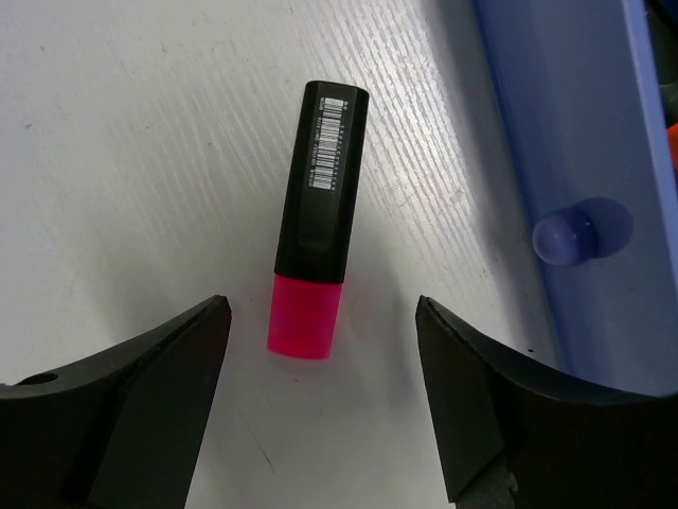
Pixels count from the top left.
The pink-capped marker located at 314,241 is roughly 1 inch across.
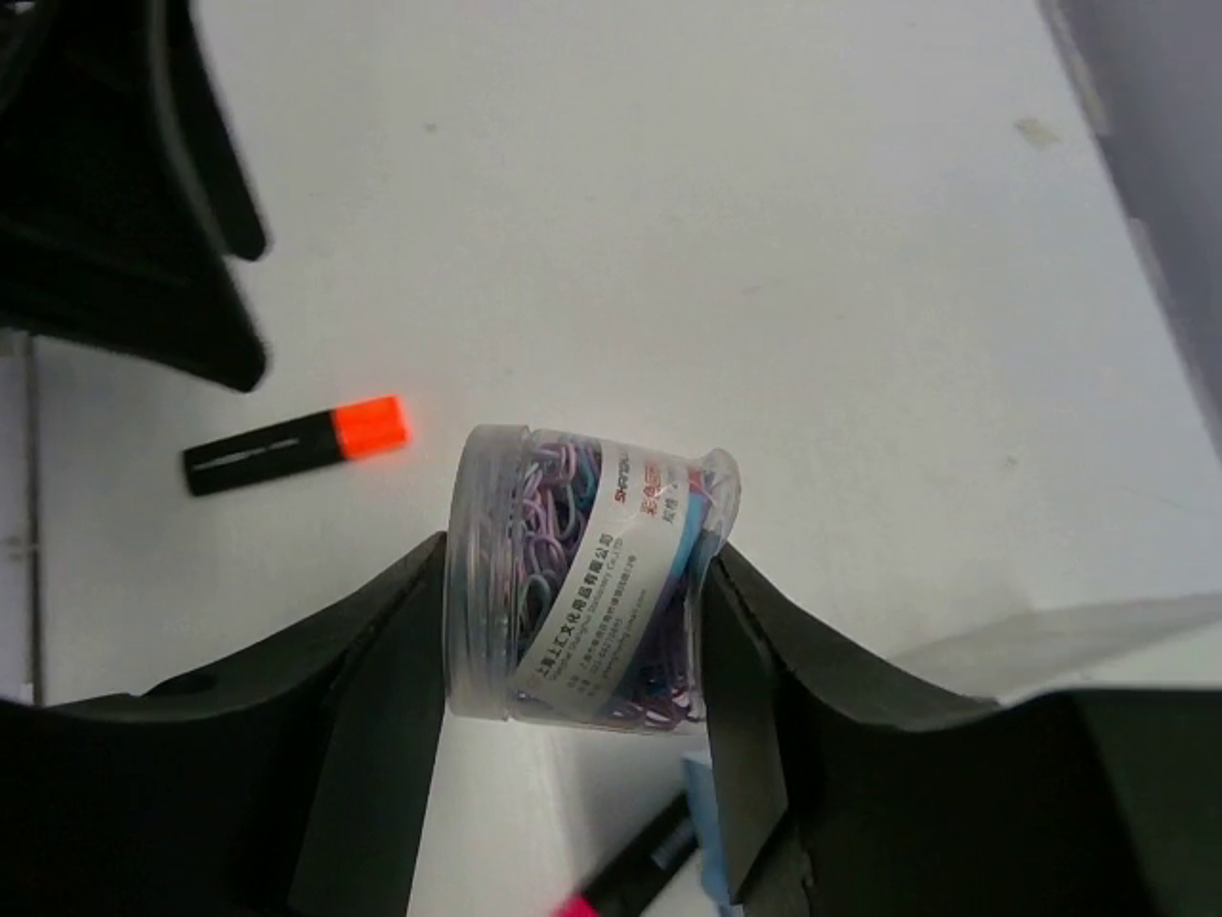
The orange-capped marker located at 367,428 is roughly 1 inch across.
